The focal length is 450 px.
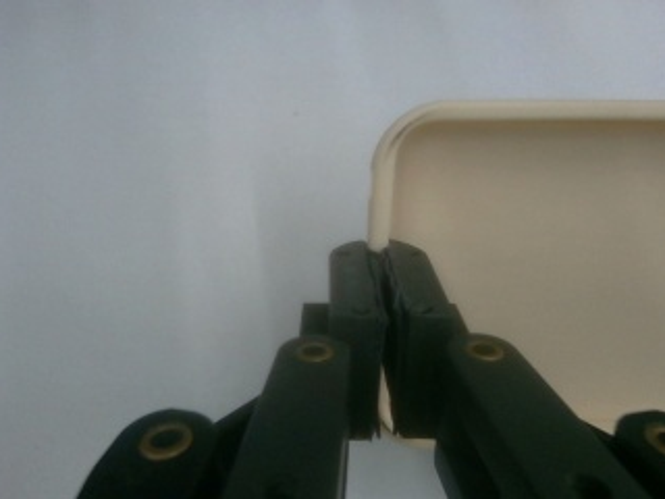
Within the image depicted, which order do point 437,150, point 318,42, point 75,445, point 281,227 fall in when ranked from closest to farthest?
1. point 437,150
2. point 75,445
3. point 281,227
4. point 318,42

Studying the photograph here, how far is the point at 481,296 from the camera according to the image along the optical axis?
98 millimetres

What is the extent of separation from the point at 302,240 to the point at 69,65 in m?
0.119

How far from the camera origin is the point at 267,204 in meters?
0.172

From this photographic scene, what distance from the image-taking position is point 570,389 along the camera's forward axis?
0.102 metres

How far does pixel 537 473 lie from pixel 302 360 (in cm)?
3.3

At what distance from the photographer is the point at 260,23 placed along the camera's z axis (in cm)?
20.2

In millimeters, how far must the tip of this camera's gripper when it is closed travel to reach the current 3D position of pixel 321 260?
56

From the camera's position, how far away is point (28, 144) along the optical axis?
0.548 ft

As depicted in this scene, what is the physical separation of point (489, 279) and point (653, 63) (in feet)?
0.693

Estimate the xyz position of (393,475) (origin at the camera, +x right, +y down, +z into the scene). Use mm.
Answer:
(19, 72, 143)

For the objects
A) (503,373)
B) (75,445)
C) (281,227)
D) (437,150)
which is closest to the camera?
(503,373)

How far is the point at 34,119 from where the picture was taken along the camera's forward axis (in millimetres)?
171

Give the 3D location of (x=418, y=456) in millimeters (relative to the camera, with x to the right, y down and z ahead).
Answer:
(28, 67, 145)

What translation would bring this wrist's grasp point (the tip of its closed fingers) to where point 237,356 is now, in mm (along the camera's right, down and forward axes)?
(-41, 29, 39)

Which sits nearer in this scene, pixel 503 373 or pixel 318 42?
pixel 503 373

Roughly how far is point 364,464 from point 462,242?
3.39 inches

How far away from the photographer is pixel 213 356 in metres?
0.150

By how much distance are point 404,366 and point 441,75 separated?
6.69 inches

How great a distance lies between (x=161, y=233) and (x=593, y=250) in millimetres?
135

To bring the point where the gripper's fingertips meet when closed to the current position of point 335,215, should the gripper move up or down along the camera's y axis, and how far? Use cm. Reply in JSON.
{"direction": "up", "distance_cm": 2.0}

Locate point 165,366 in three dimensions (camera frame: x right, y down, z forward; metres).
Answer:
(-0.054, 0.038, 0.147)

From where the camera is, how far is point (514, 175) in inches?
3.74

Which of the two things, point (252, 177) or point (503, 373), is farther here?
point (252, 177)

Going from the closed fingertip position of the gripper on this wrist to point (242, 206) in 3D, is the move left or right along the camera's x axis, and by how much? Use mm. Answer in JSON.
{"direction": "left", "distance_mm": 43}

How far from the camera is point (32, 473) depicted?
132 millimetres

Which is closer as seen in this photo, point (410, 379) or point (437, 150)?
point (410, 379)
